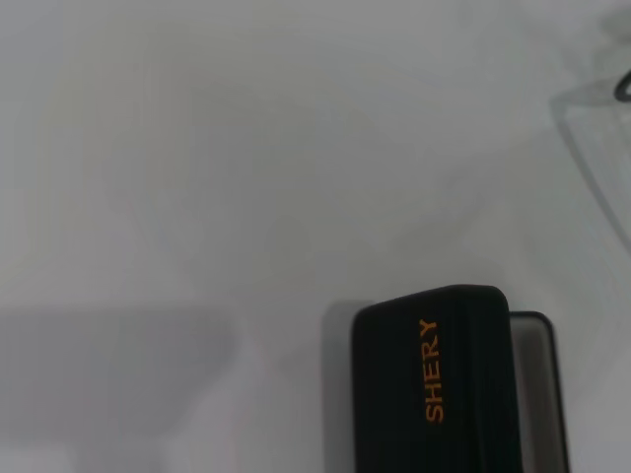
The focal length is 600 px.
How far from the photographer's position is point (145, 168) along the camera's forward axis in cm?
27.2

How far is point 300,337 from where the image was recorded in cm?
25.6

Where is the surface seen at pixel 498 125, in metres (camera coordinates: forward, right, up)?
(0.284, 0.089, 0.054)

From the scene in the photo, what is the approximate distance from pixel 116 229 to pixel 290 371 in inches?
3.85

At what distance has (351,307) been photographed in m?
0.260

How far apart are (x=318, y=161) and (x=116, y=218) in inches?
3.69

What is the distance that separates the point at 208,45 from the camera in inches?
11.37

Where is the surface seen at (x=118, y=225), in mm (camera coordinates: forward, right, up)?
(265, -83, 6)

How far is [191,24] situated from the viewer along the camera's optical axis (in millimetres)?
291

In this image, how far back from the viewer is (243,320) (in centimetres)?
25.6

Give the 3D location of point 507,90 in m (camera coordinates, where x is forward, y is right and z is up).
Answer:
(0.289, 0.095, 0.072)

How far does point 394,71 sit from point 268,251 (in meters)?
0.107

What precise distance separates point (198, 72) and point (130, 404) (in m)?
0.153

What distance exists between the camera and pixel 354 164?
0.906 ft

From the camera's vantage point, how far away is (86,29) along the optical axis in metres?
0.289

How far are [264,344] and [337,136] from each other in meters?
0.101

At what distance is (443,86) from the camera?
288mm

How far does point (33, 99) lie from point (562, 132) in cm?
24.6
